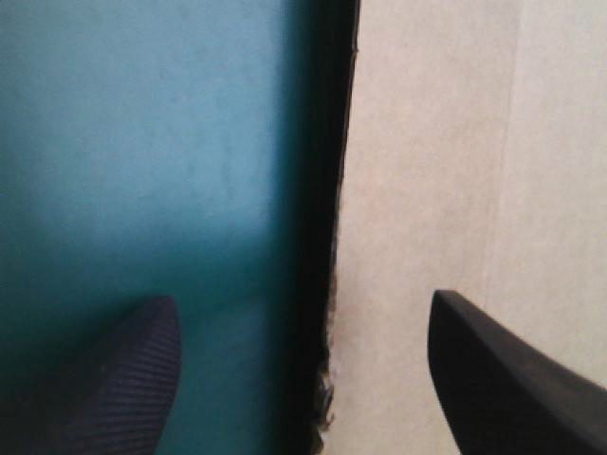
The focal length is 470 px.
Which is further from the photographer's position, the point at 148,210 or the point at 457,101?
the point at 457,101

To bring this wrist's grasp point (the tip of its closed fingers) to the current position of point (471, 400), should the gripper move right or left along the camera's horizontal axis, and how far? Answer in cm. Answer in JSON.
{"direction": "right", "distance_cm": 3.3}

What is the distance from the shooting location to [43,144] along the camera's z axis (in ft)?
0.343

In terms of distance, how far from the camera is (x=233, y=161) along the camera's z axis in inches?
5.16

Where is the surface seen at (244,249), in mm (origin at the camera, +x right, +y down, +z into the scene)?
(-16, 13, 136)

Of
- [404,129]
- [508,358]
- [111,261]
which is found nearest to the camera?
[508,358]

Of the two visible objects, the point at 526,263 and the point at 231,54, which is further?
the point at 526,263

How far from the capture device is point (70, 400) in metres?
0.072

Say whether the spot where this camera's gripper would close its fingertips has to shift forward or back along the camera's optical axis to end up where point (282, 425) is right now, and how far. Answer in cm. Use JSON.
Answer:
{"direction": "forward", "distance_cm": 3.0}

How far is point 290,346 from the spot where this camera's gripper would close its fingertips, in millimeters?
32

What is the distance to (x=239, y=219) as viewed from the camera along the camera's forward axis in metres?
0.134

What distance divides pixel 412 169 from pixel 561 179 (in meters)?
0.114

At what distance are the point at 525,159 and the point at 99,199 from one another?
180mm

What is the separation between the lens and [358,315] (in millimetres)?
149

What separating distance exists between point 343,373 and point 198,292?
0.054m

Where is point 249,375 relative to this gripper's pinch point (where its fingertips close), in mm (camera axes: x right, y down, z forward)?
(-17, 20, 22)

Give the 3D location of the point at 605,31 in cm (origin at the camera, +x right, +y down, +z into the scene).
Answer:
(15.4, -8.7, 23.8)

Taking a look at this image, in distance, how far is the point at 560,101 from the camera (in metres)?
0.222

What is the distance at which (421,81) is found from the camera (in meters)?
0.158

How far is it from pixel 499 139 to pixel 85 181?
6.25 inches

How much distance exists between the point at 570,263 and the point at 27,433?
0.253 meters

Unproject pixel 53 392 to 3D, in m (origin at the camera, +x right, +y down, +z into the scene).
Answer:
(-0.039, 0.030, 0.075)

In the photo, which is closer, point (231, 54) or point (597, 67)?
point (231, 54)

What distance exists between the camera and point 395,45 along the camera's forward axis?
14.8 cm

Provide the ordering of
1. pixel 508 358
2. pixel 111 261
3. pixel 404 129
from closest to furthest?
pixel 508 358, pixel 111 261, pixel 404 129

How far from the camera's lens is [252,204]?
136 millimetres
